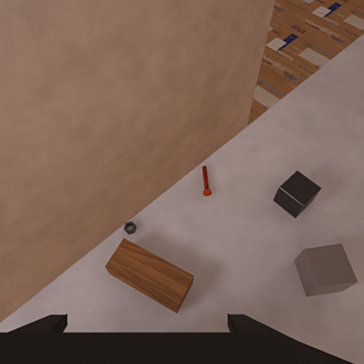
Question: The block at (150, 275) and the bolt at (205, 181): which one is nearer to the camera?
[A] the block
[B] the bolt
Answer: A

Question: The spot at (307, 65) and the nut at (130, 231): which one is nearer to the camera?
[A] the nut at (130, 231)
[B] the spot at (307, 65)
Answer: A

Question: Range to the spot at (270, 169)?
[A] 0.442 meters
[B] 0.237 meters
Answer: A

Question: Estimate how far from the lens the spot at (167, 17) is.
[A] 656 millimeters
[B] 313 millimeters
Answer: A

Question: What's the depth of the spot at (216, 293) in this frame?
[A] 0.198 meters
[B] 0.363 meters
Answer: B

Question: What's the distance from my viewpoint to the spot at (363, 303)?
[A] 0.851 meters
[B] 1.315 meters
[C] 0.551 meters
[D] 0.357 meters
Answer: D

